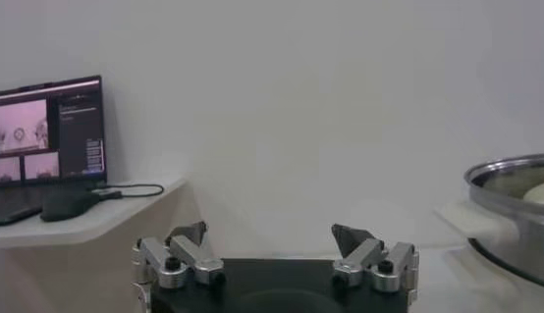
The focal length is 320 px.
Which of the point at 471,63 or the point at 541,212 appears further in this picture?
the point at 471,63

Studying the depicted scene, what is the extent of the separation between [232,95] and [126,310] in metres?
0.606

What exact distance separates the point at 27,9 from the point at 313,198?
829 millimetres

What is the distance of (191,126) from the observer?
73.6 centimetres

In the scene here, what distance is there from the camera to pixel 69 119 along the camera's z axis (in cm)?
72.6

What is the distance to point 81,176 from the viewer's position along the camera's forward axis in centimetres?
71.9

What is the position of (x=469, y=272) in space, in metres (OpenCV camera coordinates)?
(0.212, 0.124, 0.357)

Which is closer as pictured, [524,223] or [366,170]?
[524,223]

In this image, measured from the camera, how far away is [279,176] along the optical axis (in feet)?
2.383

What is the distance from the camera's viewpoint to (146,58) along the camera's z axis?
730 millimetres

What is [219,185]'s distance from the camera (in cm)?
74.5

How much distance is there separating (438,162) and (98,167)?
0.743 m

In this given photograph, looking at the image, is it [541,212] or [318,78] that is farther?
[318,78]

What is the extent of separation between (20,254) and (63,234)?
590 millimetres

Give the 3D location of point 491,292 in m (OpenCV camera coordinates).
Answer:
(0.217, 0.135, 0.329)

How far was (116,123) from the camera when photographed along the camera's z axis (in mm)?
756

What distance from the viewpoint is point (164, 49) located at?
28.48 inches

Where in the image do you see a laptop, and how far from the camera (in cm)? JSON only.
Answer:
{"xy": [38, 134], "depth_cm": 73.5}
